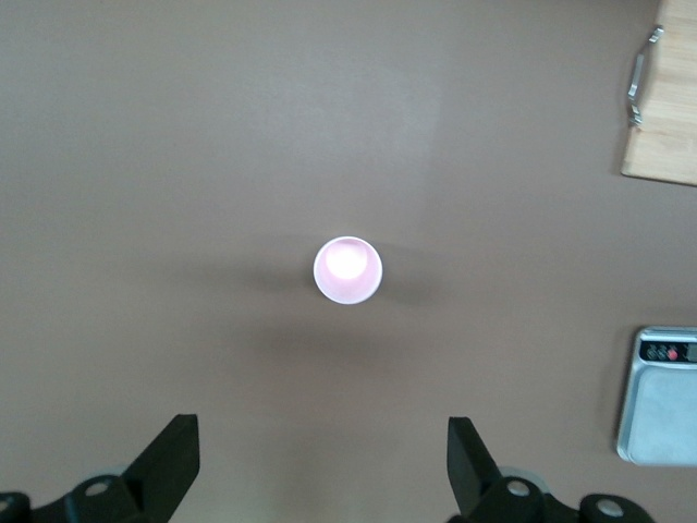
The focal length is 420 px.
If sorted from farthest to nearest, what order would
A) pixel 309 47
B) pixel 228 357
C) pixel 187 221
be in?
1. pixel 228 357
2. pixel 187 221
3. pixel 309 47

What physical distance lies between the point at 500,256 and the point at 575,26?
0.955ft

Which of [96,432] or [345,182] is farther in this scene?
[96,432]

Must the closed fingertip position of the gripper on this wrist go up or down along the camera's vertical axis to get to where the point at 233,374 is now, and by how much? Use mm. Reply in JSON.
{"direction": "down", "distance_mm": 84}

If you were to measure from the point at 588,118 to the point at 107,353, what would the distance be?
2.272ft

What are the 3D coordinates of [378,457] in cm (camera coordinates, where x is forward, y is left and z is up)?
(60.6, -3.8, -27.5)

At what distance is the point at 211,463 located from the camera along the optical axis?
0.593m

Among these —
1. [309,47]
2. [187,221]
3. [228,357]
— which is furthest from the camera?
[228,357]

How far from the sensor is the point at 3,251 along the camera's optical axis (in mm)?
521

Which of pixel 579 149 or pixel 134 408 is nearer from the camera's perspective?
pixel 579 149

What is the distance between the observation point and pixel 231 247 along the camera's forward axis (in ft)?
1.758

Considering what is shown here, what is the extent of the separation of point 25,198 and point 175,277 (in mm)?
200

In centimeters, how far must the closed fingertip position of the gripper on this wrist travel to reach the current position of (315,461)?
49.0

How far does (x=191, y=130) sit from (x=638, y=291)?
62.8cm

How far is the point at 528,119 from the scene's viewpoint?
524 mm

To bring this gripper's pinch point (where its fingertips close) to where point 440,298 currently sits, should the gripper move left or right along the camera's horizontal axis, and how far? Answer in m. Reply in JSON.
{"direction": "right", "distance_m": 0.129}

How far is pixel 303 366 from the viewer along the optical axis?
22.52 inches

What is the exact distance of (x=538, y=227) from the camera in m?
0.553

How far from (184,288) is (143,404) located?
17.7 cm

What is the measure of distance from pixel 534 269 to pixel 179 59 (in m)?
0.515

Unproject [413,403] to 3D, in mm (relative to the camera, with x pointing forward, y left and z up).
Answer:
(592, -86, -193)

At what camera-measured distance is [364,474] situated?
2.001 feet

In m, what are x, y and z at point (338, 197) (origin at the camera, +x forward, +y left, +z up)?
(0.531, 0.017, 0.086)

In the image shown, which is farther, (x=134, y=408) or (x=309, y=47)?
(x=134, y=408)

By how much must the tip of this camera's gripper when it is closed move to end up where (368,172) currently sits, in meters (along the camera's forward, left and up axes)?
(0.363, -0.031, 0.179)

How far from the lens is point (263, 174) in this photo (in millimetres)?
520

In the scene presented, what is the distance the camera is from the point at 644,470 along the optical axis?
2.078 feet
